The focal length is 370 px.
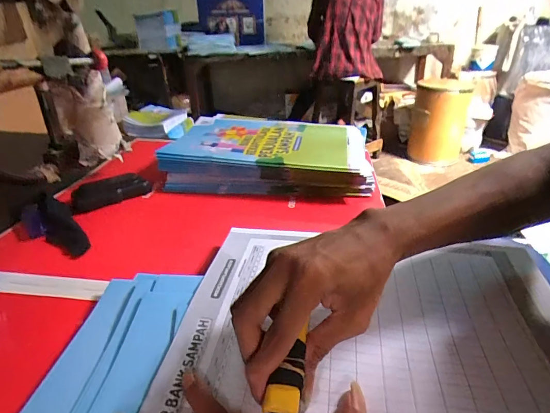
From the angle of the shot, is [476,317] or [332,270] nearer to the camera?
[332,270]

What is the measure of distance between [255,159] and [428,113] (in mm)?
2245

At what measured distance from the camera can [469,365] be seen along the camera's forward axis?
0.274 meters

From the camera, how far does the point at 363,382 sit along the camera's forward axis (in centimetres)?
26.4

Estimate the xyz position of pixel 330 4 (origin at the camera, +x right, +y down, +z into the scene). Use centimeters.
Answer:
(38.6, -139.2, 251.8)

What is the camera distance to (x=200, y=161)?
572 millimetres

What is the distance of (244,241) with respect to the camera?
41.6 cm

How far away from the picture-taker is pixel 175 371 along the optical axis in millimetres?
270

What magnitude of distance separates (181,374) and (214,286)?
0.089 meters

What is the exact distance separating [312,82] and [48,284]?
2.526m

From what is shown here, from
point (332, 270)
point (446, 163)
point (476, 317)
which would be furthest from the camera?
point (446, 163)

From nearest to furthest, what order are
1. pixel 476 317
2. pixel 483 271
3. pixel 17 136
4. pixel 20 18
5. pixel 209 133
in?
1. pixel 476 317
2. pixel 483 271
3. pixel 20 18
4. pixel 17 136
5. pixel 209 133

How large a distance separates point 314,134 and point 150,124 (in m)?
1.587

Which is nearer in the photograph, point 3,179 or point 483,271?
point 483,271

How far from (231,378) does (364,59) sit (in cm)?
255.8

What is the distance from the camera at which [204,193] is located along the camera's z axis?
0.569 meters

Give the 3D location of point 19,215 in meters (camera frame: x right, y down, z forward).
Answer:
(-0.331, 0.012, 0.473)

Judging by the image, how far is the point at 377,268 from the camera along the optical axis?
0.852ft

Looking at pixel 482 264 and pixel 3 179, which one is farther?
pixel 3 179

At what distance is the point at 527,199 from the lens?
1.053ft

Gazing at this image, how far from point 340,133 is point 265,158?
0.207m

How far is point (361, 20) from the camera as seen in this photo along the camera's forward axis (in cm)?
239.6

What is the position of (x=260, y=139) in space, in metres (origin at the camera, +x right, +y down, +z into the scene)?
(-0.026, -0.124, 0.672)
